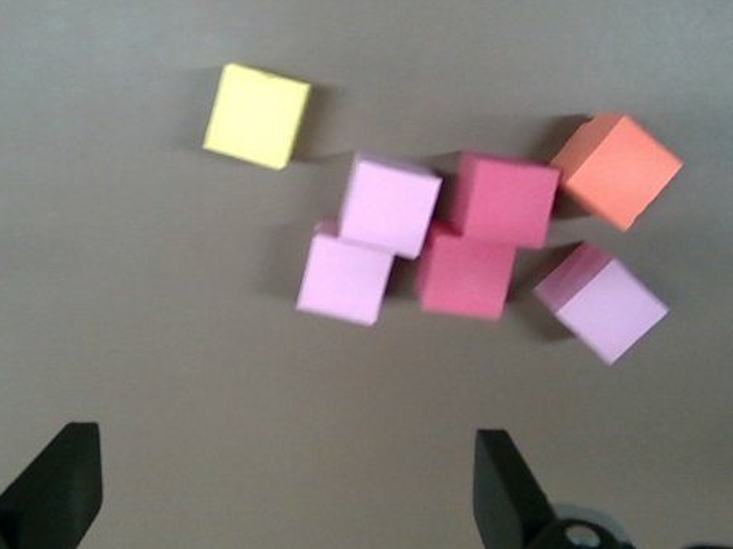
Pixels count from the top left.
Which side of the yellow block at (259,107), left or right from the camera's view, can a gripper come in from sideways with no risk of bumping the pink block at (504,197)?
Left
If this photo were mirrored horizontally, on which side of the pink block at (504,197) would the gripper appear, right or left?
Right
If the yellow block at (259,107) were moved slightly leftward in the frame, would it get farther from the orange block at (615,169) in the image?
Yes
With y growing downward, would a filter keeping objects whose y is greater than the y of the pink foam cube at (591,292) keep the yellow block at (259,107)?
No
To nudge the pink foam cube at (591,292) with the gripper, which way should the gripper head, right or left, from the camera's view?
Right
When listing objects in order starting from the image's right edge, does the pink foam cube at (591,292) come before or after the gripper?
Before
